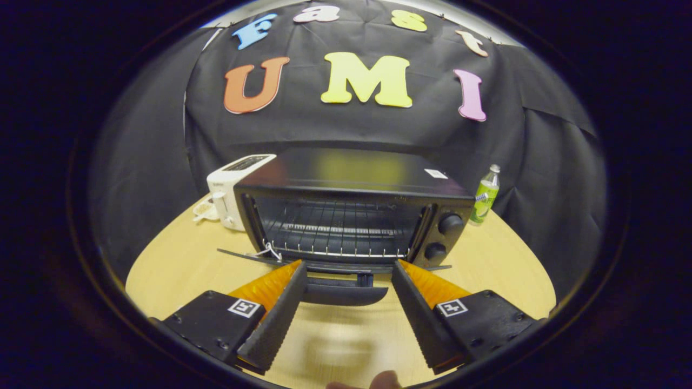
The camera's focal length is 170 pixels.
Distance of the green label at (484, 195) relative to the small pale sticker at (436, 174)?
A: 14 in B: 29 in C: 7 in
C
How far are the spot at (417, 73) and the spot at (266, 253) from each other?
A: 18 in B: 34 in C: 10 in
B
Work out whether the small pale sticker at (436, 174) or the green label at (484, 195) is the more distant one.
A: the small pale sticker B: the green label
B
